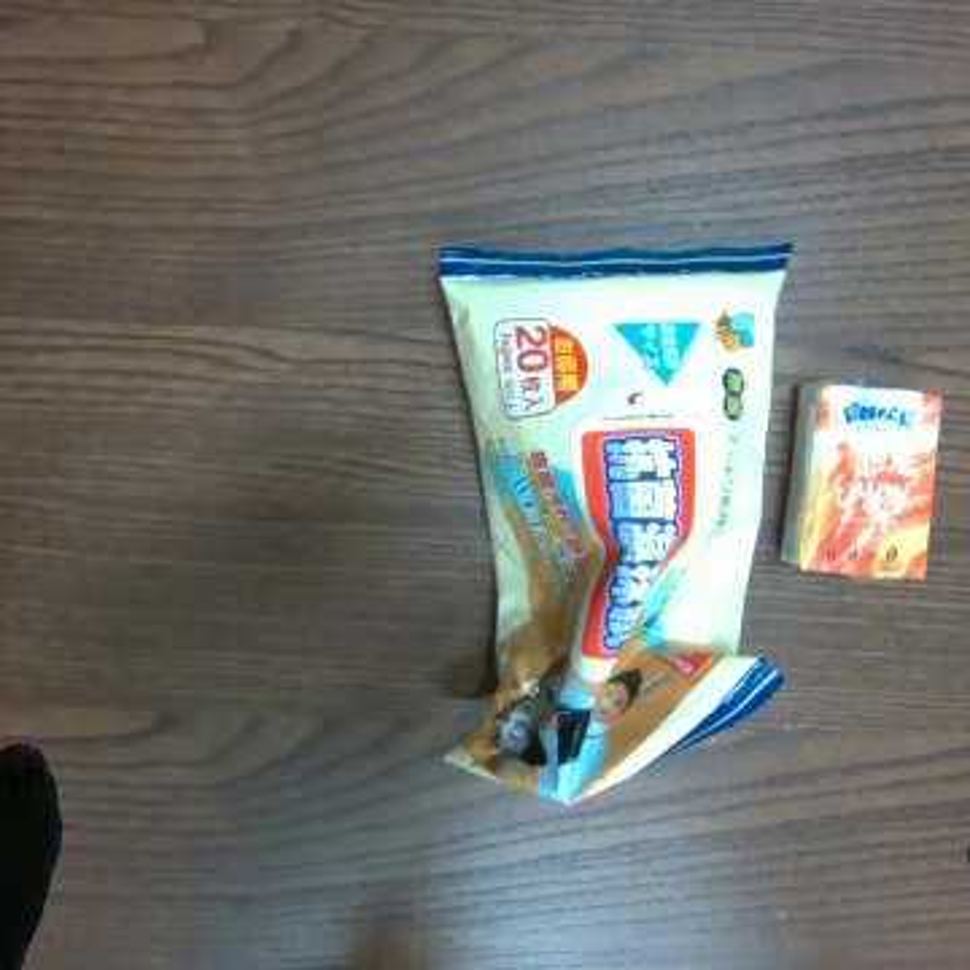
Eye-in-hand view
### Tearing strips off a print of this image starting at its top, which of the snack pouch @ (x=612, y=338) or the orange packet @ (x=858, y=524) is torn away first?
the snack pouch

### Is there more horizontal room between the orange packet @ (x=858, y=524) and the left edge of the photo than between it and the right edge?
yes

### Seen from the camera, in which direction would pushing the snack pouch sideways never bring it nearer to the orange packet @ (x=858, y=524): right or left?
left

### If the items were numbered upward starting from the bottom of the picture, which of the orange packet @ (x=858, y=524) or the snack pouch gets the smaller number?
the orange packet

